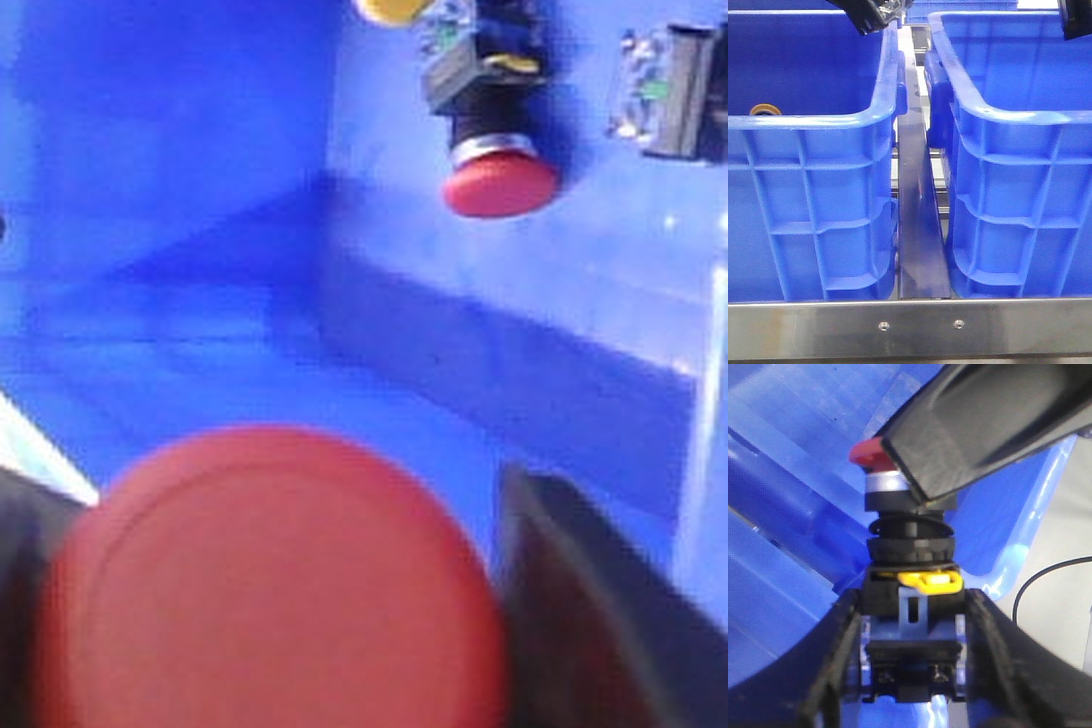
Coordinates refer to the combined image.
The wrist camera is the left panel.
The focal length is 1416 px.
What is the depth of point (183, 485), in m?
0.104
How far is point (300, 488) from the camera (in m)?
0.105
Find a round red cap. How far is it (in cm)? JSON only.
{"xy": [274, 671], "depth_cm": 9.9}
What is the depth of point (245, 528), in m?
0.103
